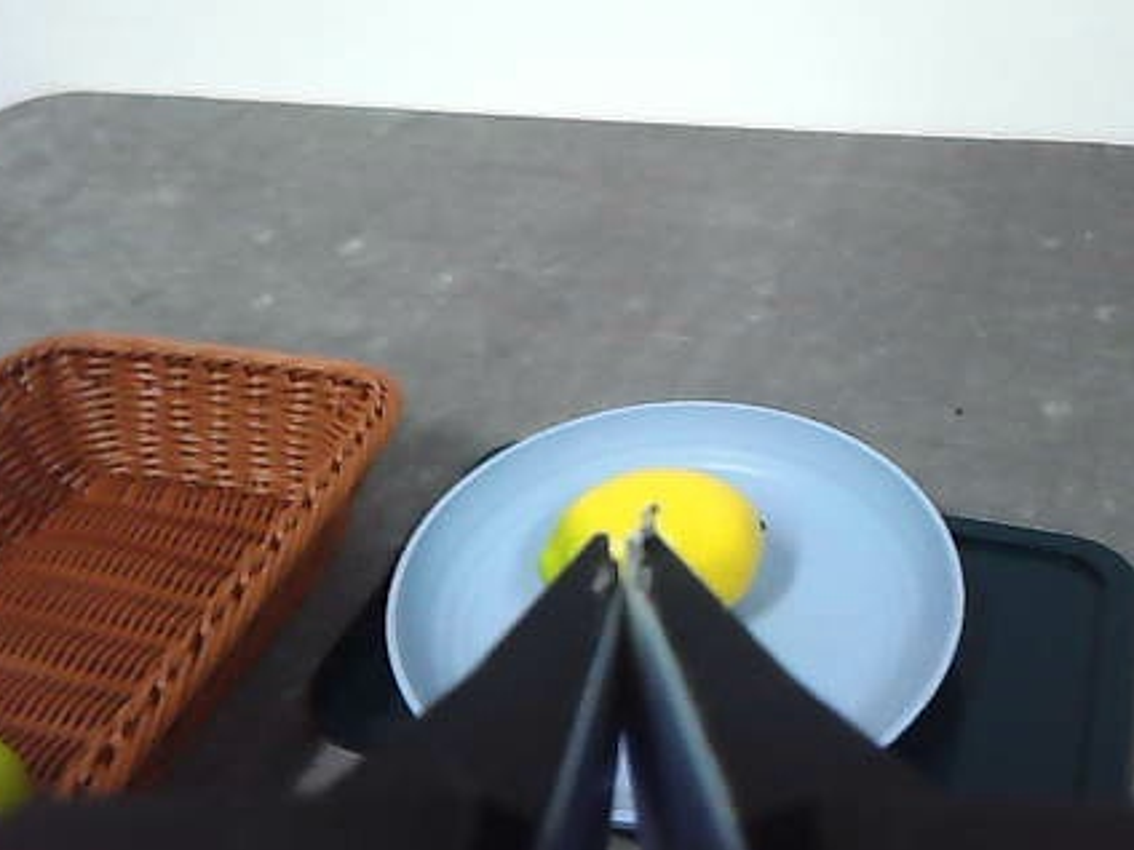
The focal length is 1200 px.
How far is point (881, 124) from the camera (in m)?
0.768
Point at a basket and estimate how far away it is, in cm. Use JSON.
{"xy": [86, 538], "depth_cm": 49.7}
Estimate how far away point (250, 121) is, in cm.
89.8
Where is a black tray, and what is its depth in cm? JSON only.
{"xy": [1033, 712], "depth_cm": 38.7}
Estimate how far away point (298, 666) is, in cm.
43.9
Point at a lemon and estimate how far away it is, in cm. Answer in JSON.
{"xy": [704, 517], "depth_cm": 40.2}
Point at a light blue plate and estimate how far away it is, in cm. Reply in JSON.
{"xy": [854, 602], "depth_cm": 42.2}
